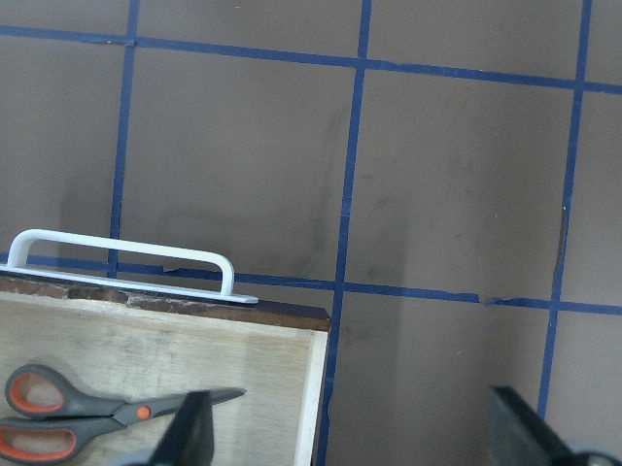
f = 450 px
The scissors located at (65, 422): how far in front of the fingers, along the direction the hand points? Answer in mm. 186 mm
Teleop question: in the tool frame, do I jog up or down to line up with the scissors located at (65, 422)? down
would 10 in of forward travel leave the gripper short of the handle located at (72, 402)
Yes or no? no
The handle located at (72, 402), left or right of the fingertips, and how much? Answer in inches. 8.0 in to the left
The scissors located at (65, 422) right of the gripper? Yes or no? no
